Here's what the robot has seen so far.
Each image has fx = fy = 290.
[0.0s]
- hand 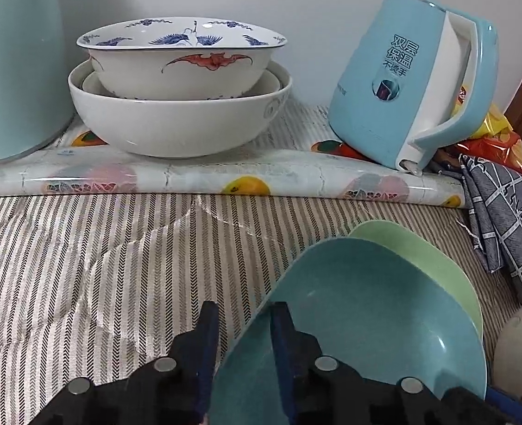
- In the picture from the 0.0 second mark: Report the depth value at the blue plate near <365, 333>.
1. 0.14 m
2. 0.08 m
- 1
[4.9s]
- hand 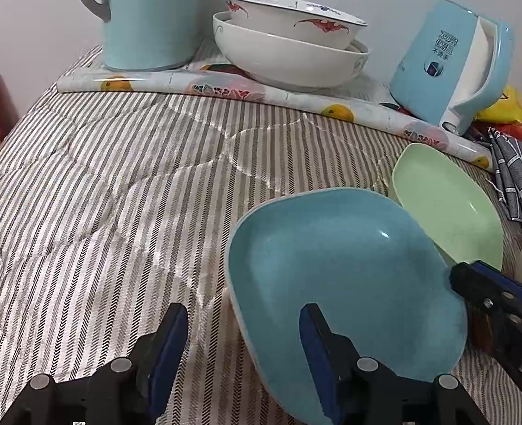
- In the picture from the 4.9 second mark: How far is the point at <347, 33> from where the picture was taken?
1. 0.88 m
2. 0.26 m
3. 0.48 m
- 2
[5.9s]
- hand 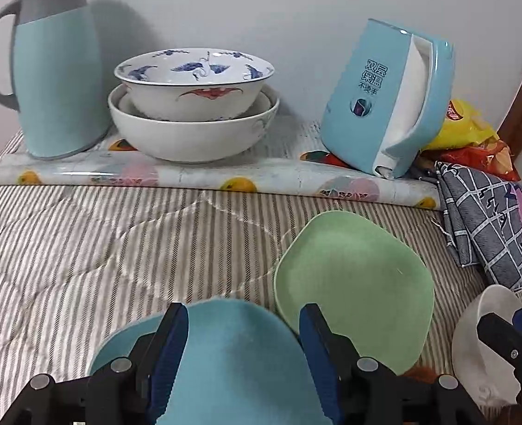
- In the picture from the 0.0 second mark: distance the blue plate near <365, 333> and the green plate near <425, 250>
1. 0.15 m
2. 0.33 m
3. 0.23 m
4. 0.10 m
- 4
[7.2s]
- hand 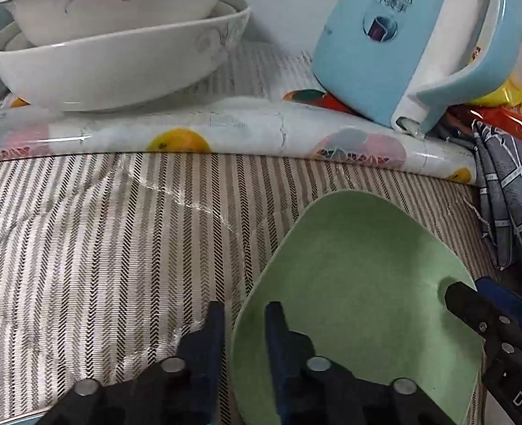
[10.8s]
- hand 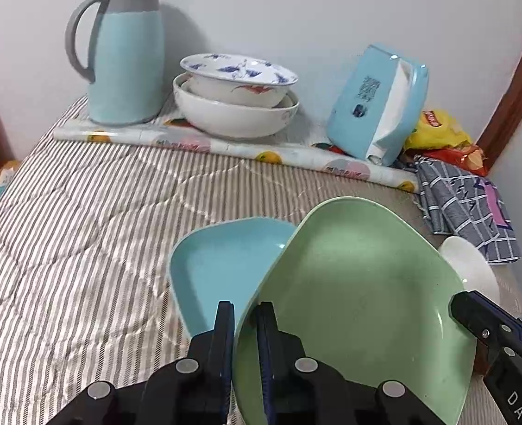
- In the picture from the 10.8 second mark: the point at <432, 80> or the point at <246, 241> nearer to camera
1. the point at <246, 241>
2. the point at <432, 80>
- 1
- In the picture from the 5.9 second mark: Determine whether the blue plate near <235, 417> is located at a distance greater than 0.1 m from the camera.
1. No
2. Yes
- 2
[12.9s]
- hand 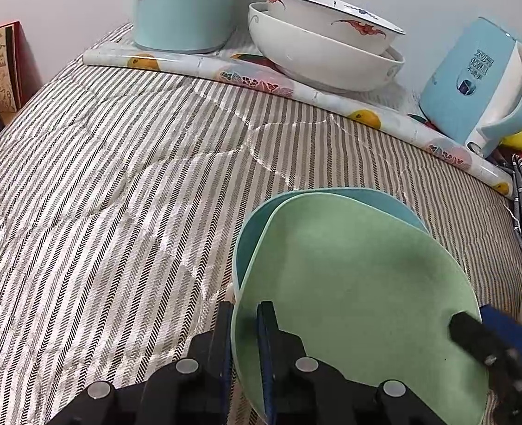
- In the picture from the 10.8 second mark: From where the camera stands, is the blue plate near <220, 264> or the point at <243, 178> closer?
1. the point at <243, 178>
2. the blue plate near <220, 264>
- 2
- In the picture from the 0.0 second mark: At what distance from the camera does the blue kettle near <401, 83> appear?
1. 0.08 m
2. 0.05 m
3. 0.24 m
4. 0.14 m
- 3
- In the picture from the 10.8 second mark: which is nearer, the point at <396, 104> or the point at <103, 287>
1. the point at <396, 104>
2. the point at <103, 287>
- 2
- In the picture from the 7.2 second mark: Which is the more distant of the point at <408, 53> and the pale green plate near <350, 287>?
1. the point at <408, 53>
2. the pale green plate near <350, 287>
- 1
